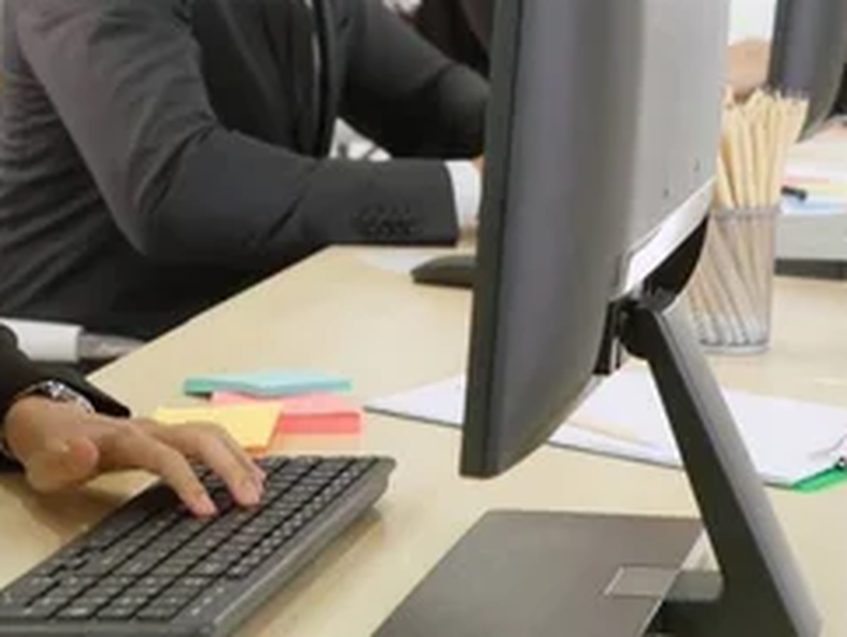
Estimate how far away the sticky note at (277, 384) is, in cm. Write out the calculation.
Endpoints: (182, 383), (351, 383)
Real size ≈ 12.0 cm
Size in pixels = 351 - 182 = 169 px
Focal length ≈ 2750 px
Distance = focal length * real size / size in pixels = 2750 * 12.0 / 169 = 195.3 cm
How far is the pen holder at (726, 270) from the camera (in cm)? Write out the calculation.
Endpoints: (733, 208), (728, 354)
Real size ≈ 11.5 cm
Size in pixels = sqrt((733 - 728)^2 + (354 - 208)^2) = 146 px
Distance = focal length * real size / size in pixels = 2750 * 11.5 / 146 = 216.6 cm
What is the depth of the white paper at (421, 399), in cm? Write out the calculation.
Endpoints: (366, 404), (463, 414)
Real size ≈ 6.8 cm
Size in pixels = sqrt((463 - 366)^2 + (414 - 404)^2) = 98 px
Distance = focal length * real size / size in pixels = 2750 * 6.8 / 98 = 190.8 cm
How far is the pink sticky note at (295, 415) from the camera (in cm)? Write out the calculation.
Endpoints: (212, 404), (354, 402)
Real size ≈ 9.7 cm
Size in pixels = sqrt((354 - 212)^2 + (404 - 402)^2) = 142 px
Distance = focal length * real size / size in pixels = 2750 * 9.7 / 142 = 187.9 cm
